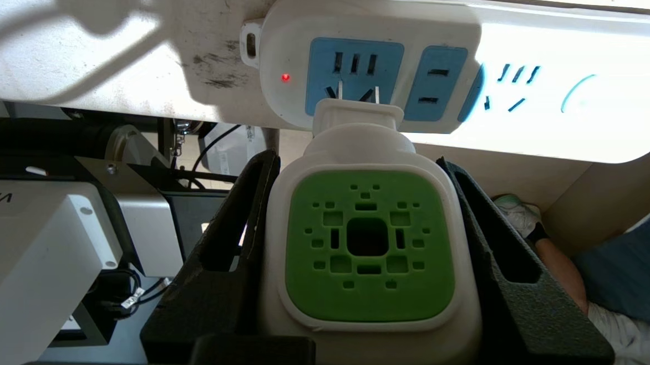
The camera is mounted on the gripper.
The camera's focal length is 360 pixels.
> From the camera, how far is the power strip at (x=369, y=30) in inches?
About 5 inches
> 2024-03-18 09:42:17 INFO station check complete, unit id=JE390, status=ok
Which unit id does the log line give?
The log line gives the unit id JE390.
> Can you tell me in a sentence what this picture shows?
A black gripper holds a white and green plug-in device with its prongs near a white power strip with blue socket panels, with some equipment on the left and part of a person on the right.
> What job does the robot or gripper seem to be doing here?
It seems to be plugging a white and green device into a power strip.
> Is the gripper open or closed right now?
It is closed around the white and green device.
